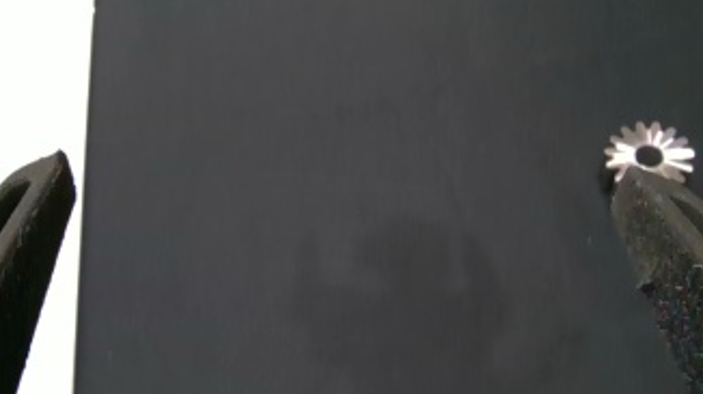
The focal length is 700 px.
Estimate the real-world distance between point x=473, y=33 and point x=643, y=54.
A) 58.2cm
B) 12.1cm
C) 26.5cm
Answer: B
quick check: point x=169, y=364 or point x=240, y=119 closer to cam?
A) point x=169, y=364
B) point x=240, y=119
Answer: A
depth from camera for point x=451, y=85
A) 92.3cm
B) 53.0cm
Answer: B
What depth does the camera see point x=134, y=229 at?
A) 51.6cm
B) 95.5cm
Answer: A
